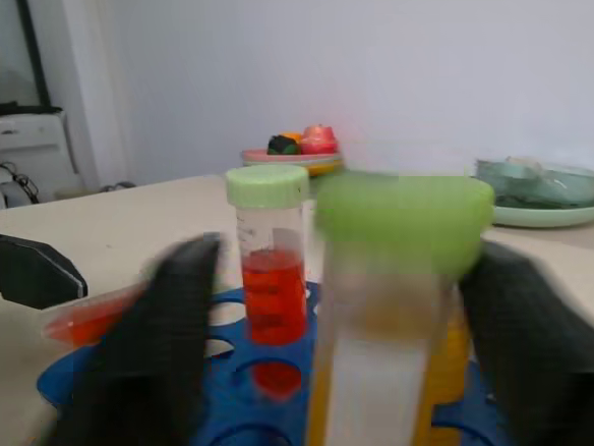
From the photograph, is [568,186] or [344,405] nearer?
[344,405]

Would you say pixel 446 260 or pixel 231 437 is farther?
pixel 231 437

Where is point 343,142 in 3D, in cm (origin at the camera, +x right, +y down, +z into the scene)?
(8.8, -15.5, 76.9)

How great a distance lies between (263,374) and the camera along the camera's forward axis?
16.2 cm

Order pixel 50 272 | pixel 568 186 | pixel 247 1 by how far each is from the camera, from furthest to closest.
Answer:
1. pixel 247 1
2. pixel 568 186
3. pixel 50 272

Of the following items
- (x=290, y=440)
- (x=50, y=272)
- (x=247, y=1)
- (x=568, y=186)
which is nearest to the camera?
(x=290, y=440)

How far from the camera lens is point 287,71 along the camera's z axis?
0.815 m

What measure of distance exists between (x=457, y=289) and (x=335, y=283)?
0.031m

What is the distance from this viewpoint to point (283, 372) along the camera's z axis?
0.532 ft

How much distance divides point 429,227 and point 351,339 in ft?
0.084

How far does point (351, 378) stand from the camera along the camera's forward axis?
0.077m

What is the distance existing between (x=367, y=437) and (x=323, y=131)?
730 millimetres

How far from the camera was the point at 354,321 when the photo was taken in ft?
0.248

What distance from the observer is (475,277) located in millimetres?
84

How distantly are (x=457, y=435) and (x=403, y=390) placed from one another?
0.070 metres

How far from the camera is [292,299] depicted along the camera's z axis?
0.174 m

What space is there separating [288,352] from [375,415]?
0.316 feet

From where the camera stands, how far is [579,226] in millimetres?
435

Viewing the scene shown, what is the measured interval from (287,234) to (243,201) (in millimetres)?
23

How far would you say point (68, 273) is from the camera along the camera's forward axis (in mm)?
161

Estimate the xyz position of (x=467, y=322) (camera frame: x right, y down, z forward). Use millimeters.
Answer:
(37, 22, 87)

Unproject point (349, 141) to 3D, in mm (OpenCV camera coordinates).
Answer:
(98, -155, 758)
